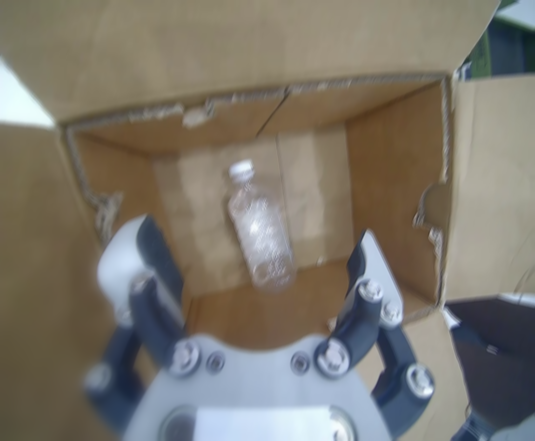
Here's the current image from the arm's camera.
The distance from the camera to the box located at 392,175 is 24 cm.
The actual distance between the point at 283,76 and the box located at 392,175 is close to 19 cm.
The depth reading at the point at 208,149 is 28 cm.
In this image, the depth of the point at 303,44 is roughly 12 cm.
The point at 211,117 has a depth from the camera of 15 cm.
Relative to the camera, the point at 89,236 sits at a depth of 13 cm.
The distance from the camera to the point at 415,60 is 14 cm.
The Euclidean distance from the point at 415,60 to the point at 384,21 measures 5 cm.
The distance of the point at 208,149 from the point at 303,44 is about 19 cm.
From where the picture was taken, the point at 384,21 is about 11 cm away.
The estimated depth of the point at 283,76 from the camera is 13 cm.
